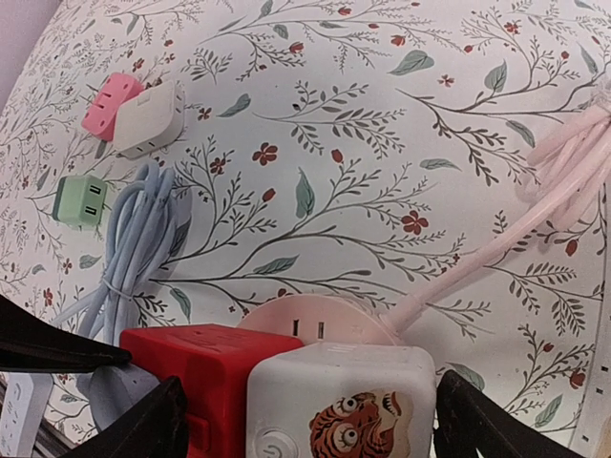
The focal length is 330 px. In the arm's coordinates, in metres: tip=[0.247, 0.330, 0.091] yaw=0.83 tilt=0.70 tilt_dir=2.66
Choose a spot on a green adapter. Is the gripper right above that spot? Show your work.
Green adapter: pixel (81, 195)
Where the gripper would land: (310, 395)
Offset right in the image: about -0.200 m
Offset up in the image: about 0.112 m
Image right, in the arm's axes = (cos(yaw), sin(yaw)) = (cos(0.83), sin(0.83)) = (0.675, 0.738)
Image up, in the arm's axes = (-sin(yaw), cos(yaw)) = (-0.738, 0.675)
Move = offset right * image right + offset up * image up = -0.200 * (0.675, 0.738) + 0.112 * (-0.738, 0.675) = (-0.218, -0.072) m
Goal = tip + move = (0.247, 0.330) + (-0.218, -0.072) = (0.029, 0.258) m
Length of the move = sqrt((-0.218)^2 + (-0.072)^2) = 0.230 m
Lined up (within 0.02 m)? 0.230 >= 0.02, so no
